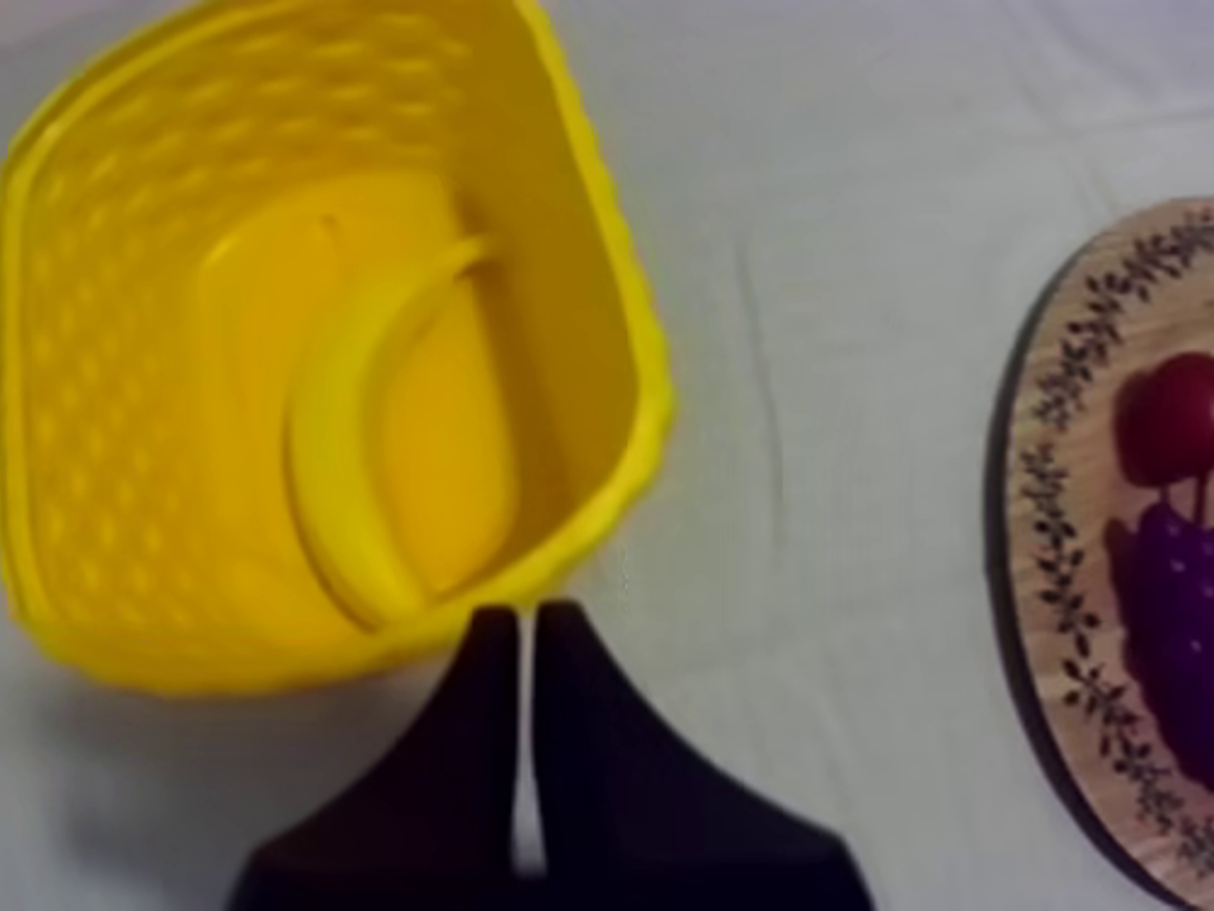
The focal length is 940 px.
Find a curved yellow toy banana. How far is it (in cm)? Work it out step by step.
Location: (379, 328)
Opposite edges: (343, 602), (397, 272)
Apparent size = sqrt((397 - 343)^2 + (602 - 272)^2) = 334 px
Physical size ≈ 12.8 cm
Depth = focal length * physical size / apparent size = 940 * 12.8 / 334 = 36.0 cm
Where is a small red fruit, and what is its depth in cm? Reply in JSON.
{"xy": [1186, 417], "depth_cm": 28.3}
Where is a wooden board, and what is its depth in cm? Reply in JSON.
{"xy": [1169, 289], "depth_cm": 32.9}
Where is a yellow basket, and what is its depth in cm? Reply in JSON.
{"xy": [333, 374], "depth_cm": 35.2}
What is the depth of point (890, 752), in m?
0.300
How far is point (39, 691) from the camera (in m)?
0.331
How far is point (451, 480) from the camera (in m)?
0.343
